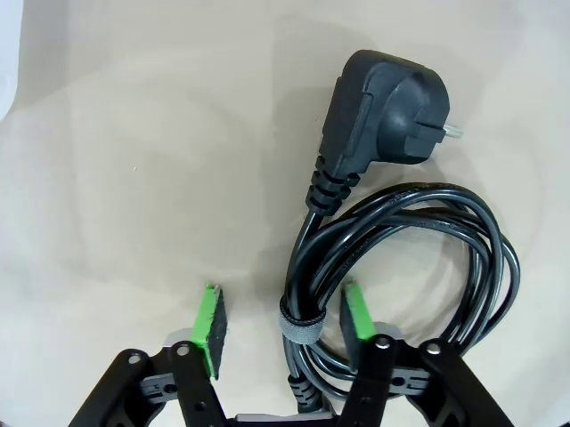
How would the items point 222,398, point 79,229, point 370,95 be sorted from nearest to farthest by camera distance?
point 370,95
point 79,229
point 222,398

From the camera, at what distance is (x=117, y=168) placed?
0.405 ft

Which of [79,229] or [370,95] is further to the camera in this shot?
[79,229]

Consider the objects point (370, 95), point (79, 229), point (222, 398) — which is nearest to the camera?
point (370, 95)

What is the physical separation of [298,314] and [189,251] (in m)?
0.056

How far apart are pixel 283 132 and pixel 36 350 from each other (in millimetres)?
224

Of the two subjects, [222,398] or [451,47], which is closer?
[451,47]

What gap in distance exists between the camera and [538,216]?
141 mm

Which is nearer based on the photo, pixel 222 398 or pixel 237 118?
pixel 237 118

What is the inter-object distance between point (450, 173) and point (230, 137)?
9.6cm

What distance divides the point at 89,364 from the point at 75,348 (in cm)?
1.5

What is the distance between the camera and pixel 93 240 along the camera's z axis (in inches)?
5.36

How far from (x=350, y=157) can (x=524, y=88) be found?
10.3 centimetres

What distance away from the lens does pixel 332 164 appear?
0.346 feet

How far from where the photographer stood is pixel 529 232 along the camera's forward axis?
5.72 inches

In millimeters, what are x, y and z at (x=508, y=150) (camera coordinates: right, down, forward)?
(108, -33, 126)

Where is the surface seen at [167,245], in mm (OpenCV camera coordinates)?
(-52, 12, 139)

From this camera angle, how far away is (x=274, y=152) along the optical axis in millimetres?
124

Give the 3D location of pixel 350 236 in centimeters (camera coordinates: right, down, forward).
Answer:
(2.5, 0.6, 12.0)

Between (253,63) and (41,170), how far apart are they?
0.109m

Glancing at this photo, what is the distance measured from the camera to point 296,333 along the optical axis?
13.4 cm

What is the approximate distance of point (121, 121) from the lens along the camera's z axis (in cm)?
11.6

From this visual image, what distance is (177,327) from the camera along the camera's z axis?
0.518ft
